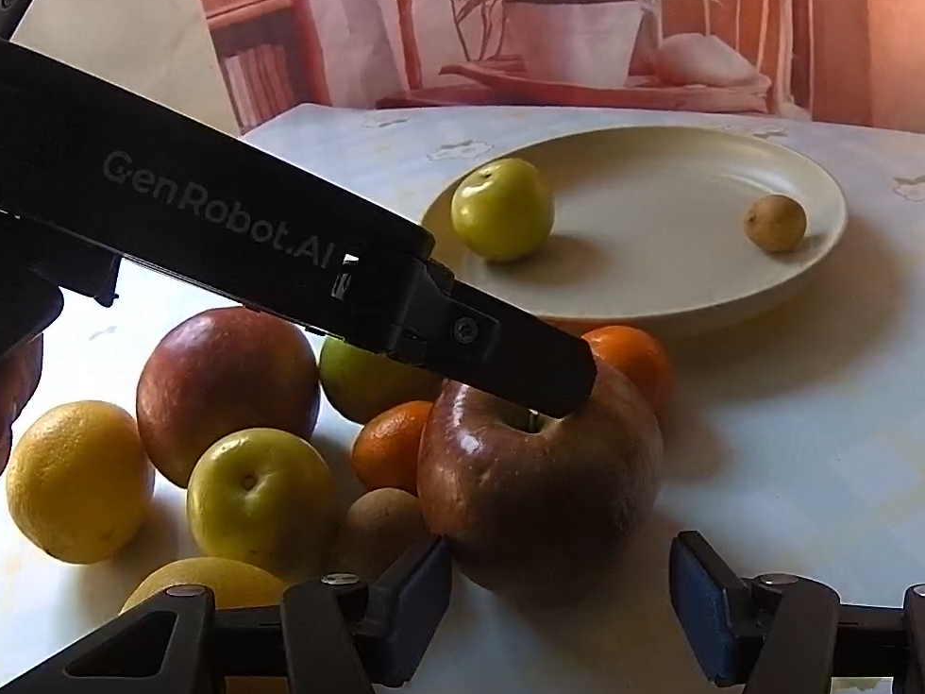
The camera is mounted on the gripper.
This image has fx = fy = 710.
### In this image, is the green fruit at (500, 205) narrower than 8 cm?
yes

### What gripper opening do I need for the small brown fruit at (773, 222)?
about 2.6 cm

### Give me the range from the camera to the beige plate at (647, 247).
about 31.8 cm

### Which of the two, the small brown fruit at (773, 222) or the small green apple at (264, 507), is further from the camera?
the small brown fruit

